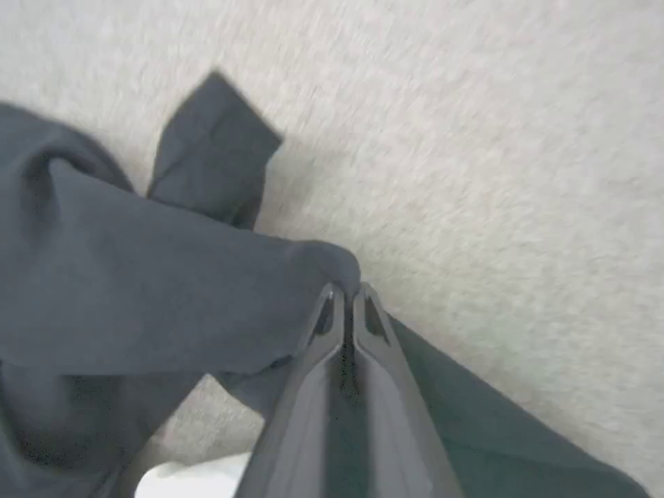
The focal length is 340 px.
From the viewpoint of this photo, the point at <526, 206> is 142 mm away.
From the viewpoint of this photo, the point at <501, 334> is 136 mm away.
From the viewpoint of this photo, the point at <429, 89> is 152 mm away.
